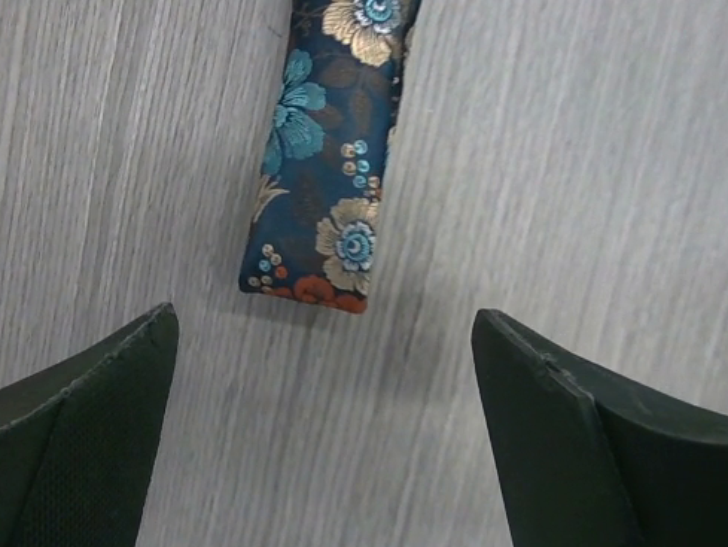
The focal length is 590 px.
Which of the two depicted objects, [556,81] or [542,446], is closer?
[542,446]

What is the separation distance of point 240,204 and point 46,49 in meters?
0.069

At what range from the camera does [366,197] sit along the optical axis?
14.2 centimetres

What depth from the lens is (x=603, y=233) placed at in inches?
6.89

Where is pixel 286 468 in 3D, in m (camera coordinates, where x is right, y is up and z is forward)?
(-0.024, -0.060, 0.182)

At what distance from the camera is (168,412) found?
177 mm

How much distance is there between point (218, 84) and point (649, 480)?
0.465 ft

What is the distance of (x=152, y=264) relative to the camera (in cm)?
17.0

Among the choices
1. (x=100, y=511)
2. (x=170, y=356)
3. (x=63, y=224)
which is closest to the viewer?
(x=100, y=511)

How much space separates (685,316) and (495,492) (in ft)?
0.262

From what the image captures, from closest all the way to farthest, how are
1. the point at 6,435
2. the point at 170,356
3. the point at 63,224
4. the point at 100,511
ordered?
the point at 6,435 < the point at 100,511 < the point at 170,356 < the point at 63,224

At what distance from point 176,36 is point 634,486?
153 millimetres

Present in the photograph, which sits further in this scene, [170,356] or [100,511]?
[170,356]

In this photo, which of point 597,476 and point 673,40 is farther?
point 673,40

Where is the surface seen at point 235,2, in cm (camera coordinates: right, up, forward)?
(-3.6, 7.6, 15.9)

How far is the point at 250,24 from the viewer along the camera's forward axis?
0.525ft

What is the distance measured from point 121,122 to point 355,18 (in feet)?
0.242

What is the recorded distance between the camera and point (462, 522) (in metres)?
0.188

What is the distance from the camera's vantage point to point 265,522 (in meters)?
0.185

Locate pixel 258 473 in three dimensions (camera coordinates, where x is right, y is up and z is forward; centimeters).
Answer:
(-3.3, -6.2, 18.2)

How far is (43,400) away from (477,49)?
139 mm

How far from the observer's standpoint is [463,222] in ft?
0.565

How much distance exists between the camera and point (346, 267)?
14.5 centimetres
